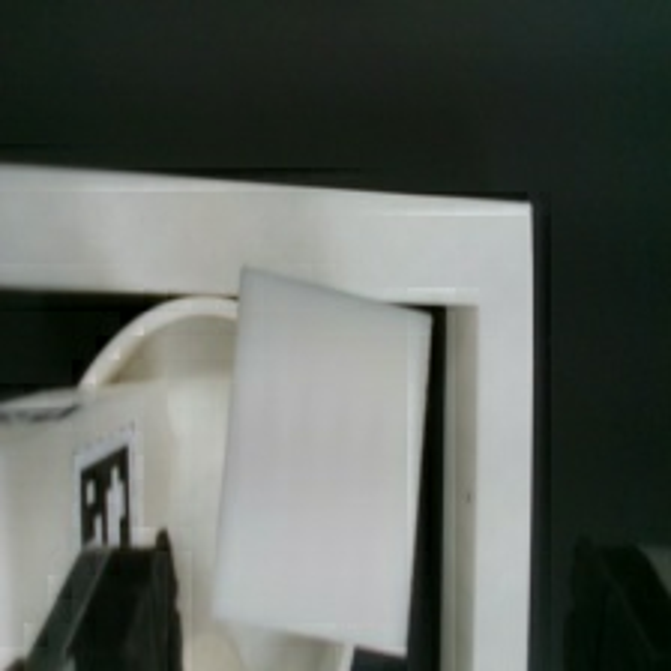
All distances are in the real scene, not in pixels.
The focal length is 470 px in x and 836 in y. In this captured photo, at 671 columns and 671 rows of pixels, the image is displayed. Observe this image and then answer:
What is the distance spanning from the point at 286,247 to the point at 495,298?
0.07 meters

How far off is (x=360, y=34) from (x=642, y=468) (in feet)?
0.52

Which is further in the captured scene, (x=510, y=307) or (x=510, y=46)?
(x=510, y=46)

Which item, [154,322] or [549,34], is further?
[549,34]

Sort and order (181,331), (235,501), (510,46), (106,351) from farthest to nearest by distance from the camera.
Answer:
(510,46) > (181,331) > (106,351) > (235,501)

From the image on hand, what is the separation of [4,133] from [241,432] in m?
0.14

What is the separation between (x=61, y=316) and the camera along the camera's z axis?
0.17 meters

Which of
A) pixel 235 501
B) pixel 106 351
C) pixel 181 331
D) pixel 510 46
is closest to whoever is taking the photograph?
pixel 235 501

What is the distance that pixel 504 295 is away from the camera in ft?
0.54

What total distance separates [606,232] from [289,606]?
178 mm

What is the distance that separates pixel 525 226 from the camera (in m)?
0.17

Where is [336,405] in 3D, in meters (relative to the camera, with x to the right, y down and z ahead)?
(-0.001, 0.008, 0.083)

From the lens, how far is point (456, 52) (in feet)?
0.63

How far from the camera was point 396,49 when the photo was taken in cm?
18.8

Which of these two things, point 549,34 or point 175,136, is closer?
point 175,136

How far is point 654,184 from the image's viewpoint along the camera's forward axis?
8.09 inches

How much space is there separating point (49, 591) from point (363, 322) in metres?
0.07

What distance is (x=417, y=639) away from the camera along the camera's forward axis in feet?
0.62

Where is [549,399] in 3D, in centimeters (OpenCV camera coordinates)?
(8.7, 1.6, 19.8)

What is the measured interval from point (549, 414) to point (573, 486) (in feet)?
0.07

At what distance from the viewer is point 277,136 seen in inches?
7.10

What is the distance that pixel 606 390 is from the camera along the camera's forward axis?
0.664ft

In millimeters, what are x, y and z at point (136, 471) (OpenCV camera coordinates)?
(-54, 21, 126)
